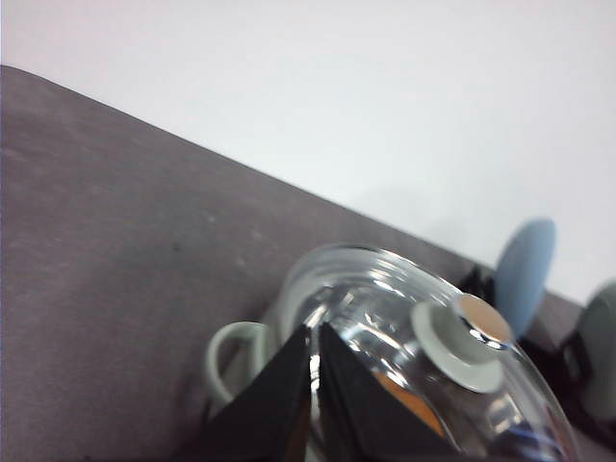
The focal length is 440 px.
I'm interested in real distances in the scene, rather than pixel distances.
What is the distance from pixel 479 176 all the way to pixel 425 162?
0.108 meters

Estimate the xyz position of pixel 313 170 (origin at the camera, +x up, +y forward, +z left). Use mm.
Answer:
(107, 781, 13)

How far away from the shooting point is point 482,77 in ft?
2.303

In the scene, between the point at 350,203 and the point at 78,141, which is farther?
the point at 350,203

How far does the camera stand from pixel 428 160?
2.559 ft

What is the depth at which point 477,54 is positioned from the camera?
2.236 feet

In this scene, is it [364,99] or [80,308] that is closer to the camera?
[80,308]

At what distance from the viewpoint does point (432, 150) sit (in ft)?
2.527

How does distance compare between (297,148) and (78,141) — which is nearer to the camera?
(78,141)

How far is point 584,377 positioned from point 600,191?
41.3 centimetres

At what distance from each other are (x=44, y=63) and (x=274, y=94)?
345mm

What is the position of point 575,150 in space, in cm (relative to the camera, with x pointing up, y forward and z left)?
(14.3, 78.8, -45.6)

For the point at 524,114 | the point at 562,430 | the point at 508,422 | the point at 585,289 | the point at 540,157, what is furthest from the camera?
the point at 585,289

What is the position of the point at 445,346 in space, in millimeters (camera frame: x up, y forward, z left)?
(-74, 281, -80)

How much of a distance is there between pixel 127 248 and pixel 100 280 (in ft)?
0.188

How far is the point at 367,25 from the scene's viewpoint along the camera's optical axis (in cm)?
64.8

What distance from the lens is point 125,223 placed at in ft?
1.645

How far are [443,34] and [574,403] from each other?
1.834 feet

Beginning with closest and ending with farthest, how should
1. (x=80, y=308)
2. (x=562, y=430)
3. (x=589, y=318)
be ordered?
(x=562, y=430)
(x=80, y=308)
(x=589, y=318)

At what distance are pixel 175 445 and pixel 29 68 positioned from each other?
62.1cm

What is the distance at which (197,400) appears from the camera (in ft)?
1.211

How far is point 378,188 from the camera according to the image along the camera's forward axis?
0.809 meters

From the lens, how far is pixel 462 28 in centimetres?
65.9
